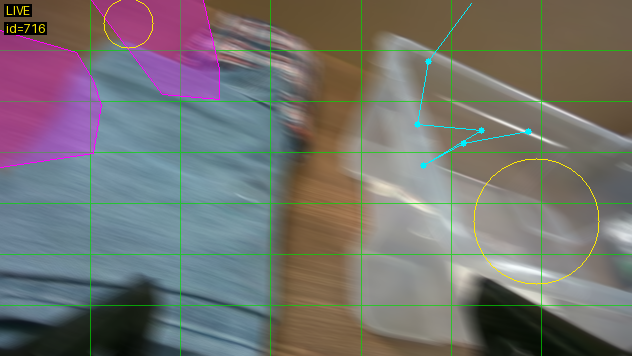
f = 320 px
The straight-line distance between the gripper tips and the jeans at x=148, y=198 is 15.9 centimeters.
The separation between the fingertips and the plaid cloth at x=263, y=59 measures 32.3 centimeters.
